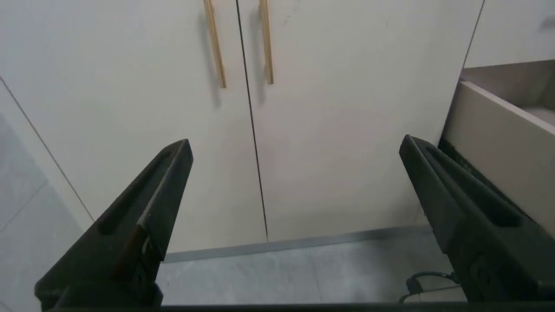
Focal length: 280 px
Tell me which of the surface at (360, 289) and the surface at (297, 113) sits nearer to the lens. surface at (297, 113)
In this image, is the cabinet doors at (247, 130) over 30 cm away from the camera? Answer yes or no. Yes
how far away is the surface at (179, 48) from the camera in this shot
In cm, please. Leave out the unit. 48.0
is the surface at (360, 83) behind the surface at (401, 209) depth-wise
Answer yes or no. No
I want to know how far the surface at (337, 68) is from the camera. In cm, please. Leave out the unit. 52.5
Find the distance between the surface at (85, 41) and the camera. In cm, please. Leave out the unit. 45.9
